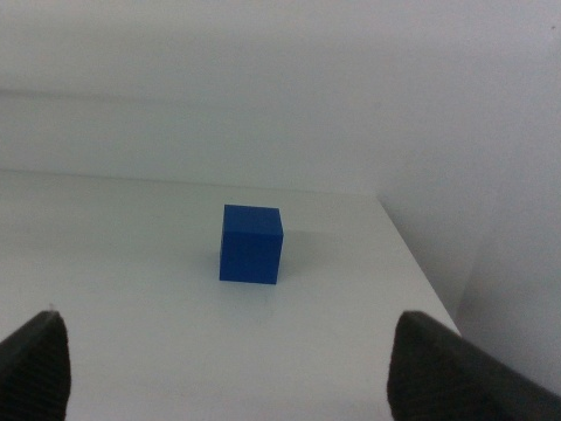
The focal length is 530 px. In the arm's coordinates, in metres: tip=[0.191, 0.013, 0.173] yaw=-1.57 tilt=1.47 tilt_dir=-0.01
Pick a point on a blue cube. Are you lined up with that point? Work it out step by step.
Blue cube: pixel (251, 244)
Going straight down, the gripper lands: below the picture
Gap right in the picture ≈ 0.047 m
Gap up in the picture ≈ 0.291 m
Picture right, in the arm's axes = (cos(yaw), sin(yaw)) = (cos(-1.57), sin(-1.57)) = (0.001, -1.000)
Picture up, in the arm's axes = (-sin(yaw), cos(yaw)) = (1.000, 0.001)
Move = gap right × picture right + gap up × picture up = 0.047 × (0.001, -1.000) + 0.291 × (1.000, 0.001) = (0.291, -0.047) m
Target = tip + move = (0.191, 0.013) + (0.291, -0.047) = (0.482, -0.034) m
Distance to move = √(0.291² + (-0.047)²) = 0.295 m
Lined up (within 0.02 m)? 0.295 ≥ 0.02, so no
